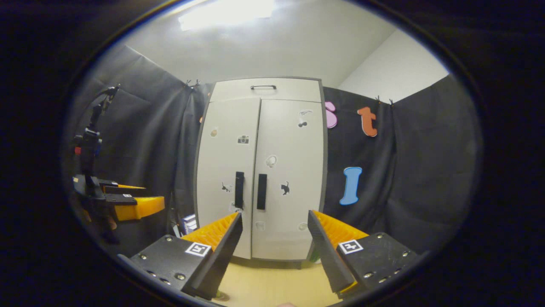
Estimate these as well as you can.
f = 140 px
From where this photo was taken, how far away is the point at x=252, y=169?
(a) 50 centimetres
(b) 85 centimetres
(a) 50 centimetres

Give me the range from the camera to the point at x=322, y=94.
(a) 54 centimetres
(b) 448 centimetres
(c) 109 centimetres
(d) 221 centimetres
(a) 54 centimetres

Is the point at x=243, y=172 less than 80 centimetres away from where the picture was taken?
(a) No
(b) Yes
(b) Yes

